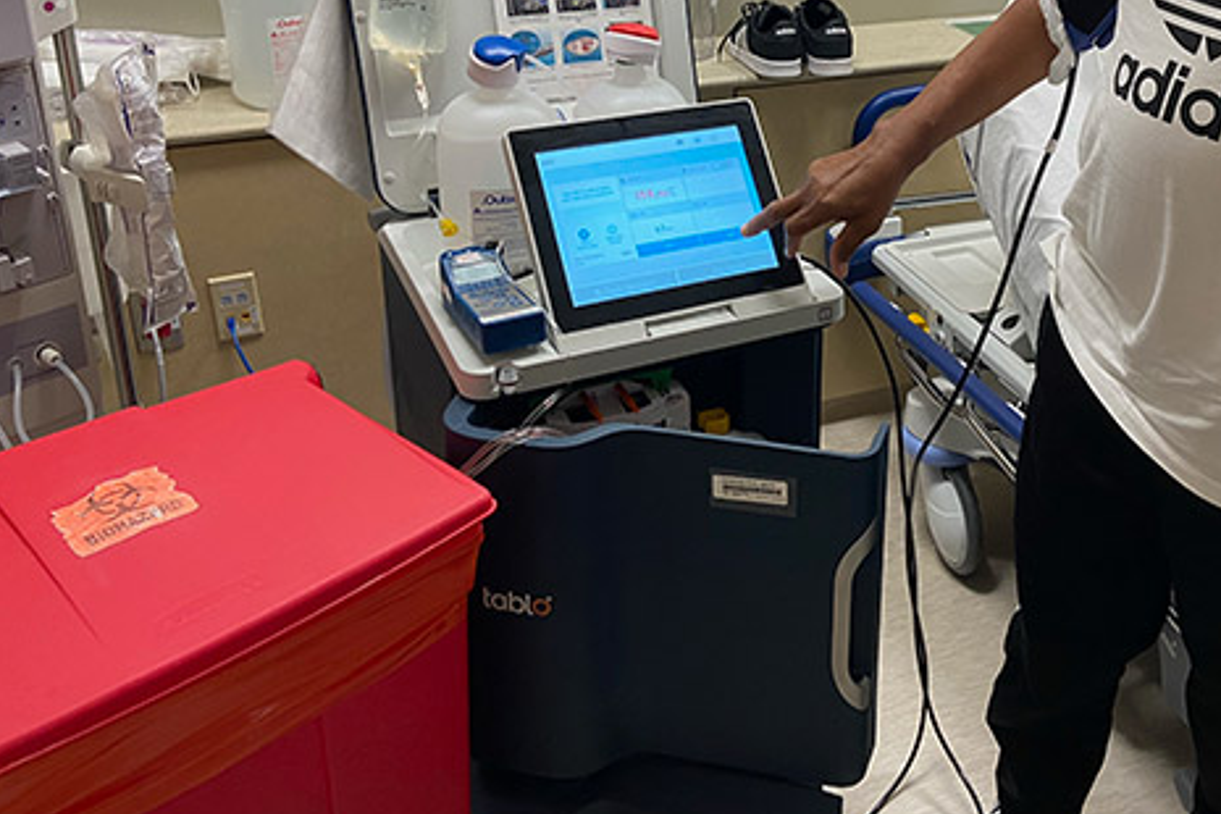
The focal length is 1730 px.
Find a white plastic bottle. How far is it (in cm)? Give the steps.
Location: (484, 156)
Opposite edges: (484, 245), (489, 38)
Size in pixels = sqrt((489 - 484)^2 + (245 - 38)^2) = 207 px
Physical size: about 24.2 cm
Depth = focal length * physical size / size in pixels = 1730 * 24.2 / 207 = 202.3 cm
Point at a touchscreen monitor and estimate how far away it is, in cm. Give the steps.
Location: (649, 211)
Opposite edges: (526, 216), (773, 198)
Size in pixels = sqrt((773 - 526)^2 + (216 - 198)^2) = 248 px
Physical size: about 27.9 cm
Depth = focal length * physical size / size in pixels = 1730 * 27.9 / 248 = 194.6 cm
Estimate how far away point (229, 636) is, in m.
1.54
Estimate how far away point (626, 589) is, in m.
1.94
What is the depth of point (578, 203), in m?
1.91
